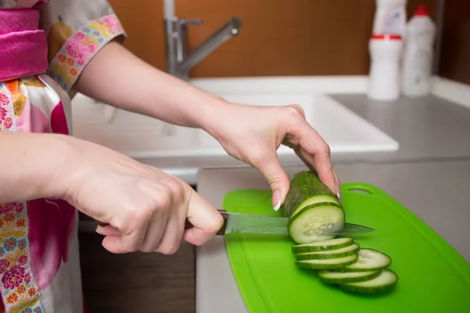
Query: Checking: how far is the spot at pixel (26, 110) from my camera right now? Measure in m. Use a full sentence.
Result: Seen from the camera, the spot at pixel (26, 110) lies at a depth of 0.622 m.
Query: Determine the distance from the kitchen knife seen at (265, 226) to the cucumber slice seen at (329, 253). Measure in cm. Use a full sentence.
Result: Taking depth into account, the kitchen knife seen at (265, 226) and the cucumber slice seen at (329, 253) are 7.1 cm apart.
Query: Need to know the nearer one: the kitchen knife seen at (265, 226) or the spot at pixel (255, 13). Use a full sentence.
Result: Between the spot at pixel (255, 13) and the kitchen knife seen at (265, 226), the nearer to the camera turns out to be the kitchen knife seen at (265, 226).
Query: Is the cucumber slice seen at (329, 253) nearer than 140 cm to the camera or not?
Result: yes
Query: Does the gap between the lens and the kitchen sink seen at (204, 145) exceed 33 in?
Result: yes
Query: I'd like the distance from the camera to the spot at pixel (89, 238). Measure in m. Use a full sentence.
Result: The camera is separated from the spot at pixel (89, 238) by 0.838 m.
